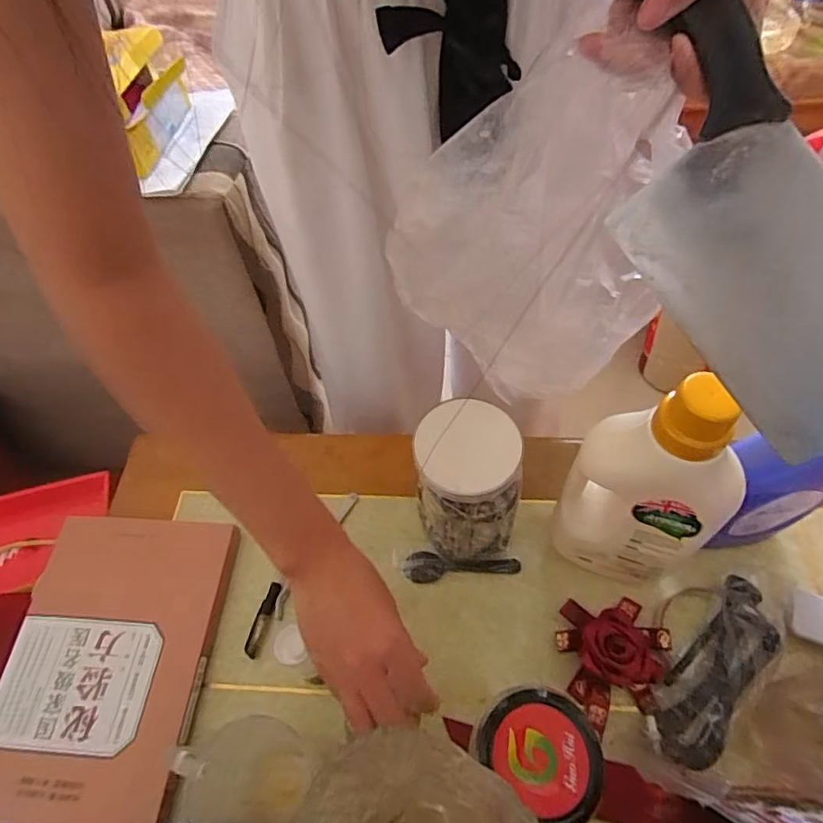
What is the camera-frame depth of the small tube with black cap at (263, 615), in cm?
48.6
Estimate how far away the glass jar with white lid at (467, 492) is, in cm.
46.8
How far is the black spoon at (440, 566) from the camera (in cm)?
50.1
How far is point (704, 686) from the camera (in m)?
0.412
